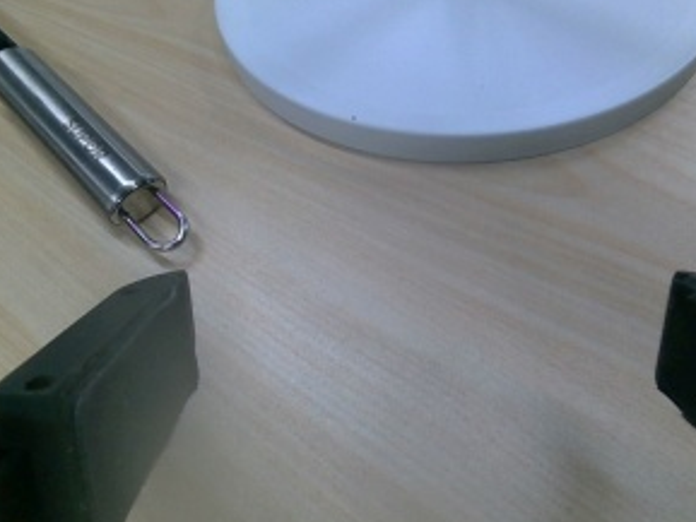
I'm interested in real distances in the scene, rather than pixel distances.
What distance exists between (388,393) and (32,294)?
0.381 feet

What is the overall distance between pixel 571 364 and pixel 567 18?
13.2 cm

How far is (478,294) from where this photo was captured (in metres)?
0.147

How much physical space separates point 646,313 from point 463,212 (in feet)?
0.195

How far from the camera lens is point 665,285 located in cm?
14.1

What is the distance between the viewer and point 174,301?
8.7 cm

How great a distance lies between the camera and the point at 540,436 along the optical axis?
12.5cm

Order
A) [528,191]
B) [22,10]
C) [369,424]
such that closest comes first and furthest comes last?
1. [369,424]
2. [528,191]
3. [22,10]

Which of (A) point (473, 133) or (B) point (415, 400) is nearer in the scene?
(B) point (415, 400)

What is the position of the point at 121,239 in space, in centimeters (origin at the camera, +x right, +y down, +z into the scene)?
(-7.4, -0.7, 17.5)

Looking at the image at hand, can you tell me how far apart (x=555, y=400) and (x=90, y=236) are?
15.2 centimetres

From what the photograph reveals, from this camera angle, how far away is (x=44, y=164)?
0.653 ft

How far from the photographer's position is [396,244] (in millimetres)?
160

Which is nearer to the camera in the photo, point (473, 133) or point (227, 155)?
point (473, 133)

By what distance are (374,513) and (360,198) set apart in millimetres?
94

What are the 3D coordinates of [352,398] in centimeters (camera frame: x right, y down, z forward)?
(0.1, 3.6, 13.7)

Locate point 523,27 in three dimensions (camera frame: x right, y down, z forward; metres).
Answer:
(0.065, -0.087, 0.190)

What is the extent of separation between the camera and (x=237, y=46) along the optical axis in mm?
203

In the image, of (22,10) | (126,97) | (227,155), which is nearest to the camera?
(227,155)

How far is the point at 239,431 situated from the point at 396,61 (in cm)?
13.5

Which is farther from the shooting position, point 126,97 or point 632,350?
point 126,97

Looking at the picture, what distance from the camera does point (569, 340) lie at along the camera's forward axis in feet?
0.449

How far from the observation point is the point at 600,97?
165mm
